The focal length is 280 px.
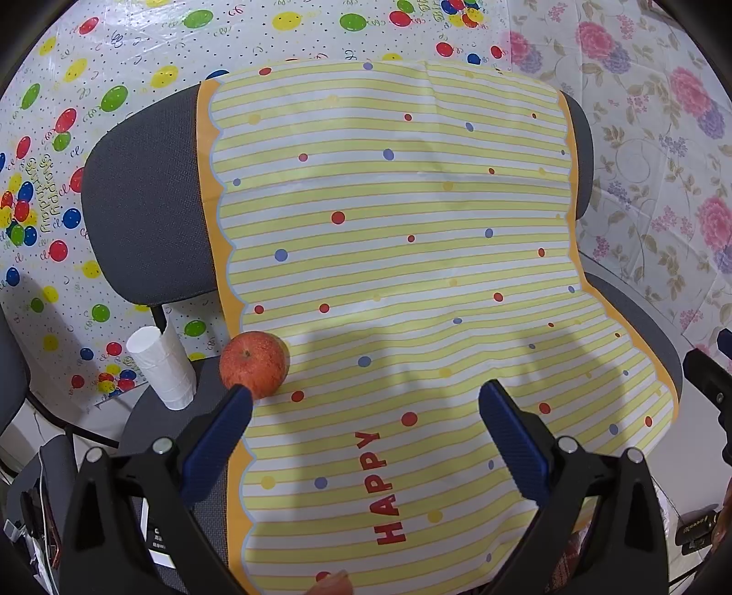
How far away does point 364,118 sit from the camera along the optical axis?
0.269 m

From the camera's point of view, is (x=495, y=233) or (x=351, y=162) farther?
(x=495, y=233)

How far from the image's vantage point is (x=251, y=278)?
0.313m

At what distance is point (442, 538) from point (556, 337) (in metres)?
0.291

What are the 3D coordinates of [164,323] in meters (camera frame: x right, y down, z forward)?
(-0.294, 0.021, 0.339)

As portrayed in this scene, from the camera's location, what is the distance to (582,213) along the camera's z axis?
0.400m

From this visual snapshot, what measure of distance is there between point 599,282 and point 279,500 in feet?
1.958

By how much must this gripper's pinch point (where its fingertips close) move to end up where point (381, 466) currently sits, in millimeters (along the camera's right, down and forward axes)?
(15, 103, 90)

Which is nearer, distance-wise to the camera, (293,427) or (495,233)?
(293,427)

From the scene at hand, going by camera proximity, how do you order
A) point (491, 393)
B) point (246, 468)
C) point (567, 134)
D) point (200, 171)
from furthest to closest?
point (567, 134), point (200, 171), point (246, 468), point (491, 393)

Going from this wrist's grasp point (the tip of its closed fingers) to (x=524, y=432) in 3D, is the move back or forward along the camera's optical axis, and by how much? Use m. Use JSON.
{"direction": "back", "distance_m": 0.059}

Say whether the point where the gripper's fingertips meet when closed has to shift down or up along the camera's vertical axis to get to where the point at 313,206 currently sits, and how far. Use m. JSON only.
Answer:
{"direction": "up", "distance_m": 0.149}

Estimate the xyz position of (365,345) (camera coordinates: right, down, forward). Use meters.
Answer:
(0.001, 0.043, 0.334)

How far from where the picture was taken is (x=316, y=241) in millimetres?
315

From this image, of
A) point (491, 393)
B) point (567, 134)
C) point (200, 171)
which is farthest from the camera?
point (567, 134)

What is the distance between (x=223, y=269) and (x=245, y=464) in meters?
0.219

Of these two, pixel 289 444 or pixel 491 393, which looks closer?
pixel 491 393

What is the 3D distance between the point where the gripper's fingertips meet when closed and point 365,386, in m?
0.167

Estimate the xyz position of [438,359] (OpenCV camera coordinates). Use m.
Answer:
(0.086, 0.057, 0.314)

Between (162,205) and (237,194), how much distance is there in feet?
0.329

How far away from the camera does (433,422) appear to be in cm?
24.4

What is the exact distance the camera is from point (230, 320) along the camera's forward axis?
0.325 m

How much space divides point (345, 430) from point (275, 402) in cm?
9.1

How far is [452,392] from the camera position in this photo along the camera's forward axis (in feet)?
0.894

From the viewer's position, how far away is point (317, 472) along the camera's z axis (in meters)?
0.224

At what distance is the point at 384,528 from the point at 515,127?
0.519m

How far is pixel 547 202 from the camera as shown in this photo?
37.0cm
